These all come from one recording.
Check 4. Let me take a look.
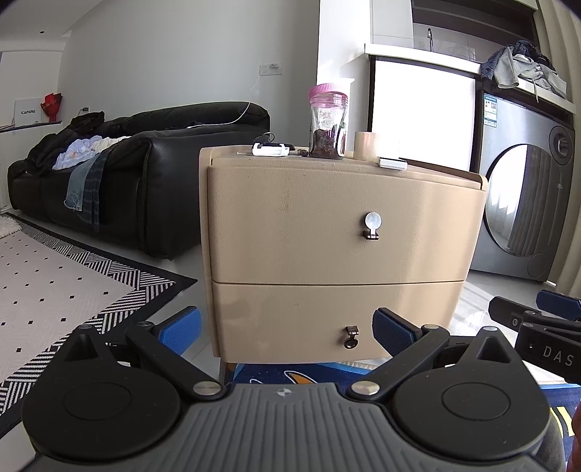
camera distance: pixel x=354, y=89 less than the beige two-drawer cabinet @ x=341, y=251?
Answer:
Nope
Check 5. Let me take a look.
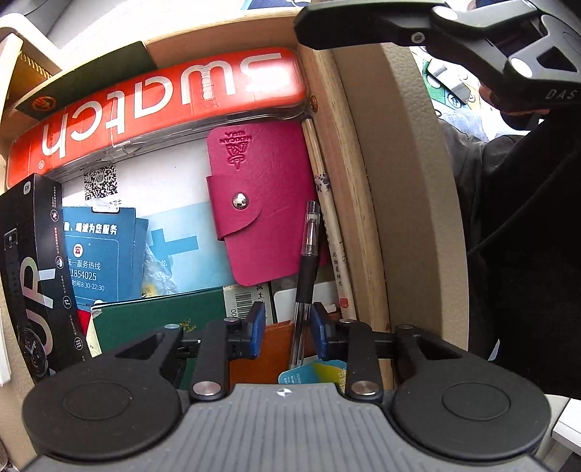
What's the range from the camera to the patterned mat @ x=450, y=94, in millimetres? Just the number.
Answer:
555
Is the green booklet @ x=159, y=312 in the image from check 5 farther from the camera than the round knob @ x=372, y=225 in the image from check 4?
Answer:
Nope
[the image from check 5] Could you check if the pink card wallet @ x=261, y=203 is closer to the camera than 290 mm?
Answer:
Yep
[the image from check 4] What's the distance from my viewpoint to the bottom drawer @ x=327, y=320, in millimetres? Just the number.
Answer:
386
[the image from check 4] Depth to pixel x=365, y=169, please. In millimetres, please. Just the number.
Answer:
319
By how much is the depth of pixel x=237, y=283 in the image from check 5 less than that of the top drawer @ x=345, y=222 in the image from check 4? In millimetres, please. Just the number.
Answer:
172
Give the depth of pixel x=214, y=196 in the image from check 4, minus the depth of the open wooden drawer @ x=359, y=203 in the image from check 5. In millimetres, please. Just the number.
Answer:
179
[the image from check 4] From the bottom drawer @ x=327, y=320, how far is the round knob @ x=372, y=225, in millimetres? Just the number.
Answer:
154
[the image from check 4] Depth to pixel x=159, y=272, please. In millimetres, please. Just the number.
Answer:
915
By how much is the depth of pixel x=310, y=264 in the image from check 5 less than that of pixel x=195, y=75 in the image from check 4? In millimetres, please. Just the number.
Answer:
1599
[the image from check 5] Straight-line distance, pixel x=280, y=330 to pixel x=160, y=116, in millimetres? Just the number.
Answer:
159
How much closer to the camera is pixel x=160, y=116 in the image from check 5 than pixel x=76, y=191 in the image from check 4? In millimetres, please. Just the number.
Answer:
844
